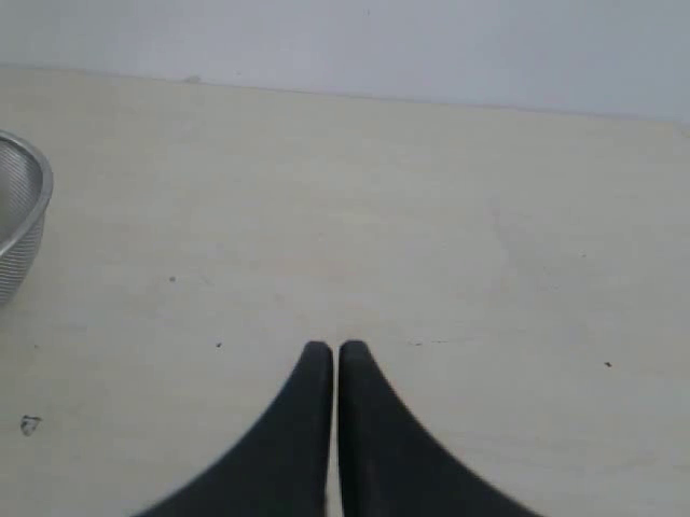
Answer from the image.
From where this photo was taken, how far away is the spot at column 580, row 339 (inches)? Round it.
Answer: about 13 inches
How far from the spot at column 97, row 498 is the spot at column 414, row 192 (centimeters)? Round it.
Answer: about 33 centimeters
